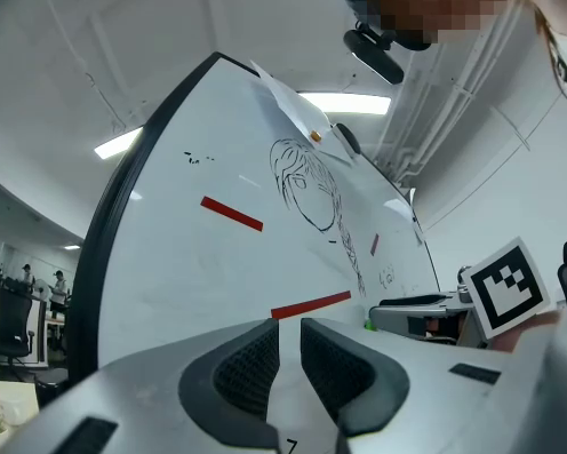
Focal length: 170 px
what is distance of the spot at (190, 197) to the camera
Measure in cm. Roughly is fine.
14 cm
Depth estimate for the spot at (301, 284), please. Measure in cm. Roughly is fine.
17 cm
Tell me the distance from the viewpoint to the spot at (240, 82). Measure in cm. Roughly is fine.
29 cm
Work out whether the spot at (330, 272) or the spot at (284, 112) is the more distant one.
the spot at (284, 112)
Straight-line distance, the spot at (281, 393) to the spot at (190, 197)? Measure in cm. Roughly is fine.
19 cm
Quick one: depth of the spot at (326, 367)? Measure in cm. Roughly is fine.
8 cm
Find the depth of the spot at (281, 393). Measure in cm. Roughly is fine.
11 cm
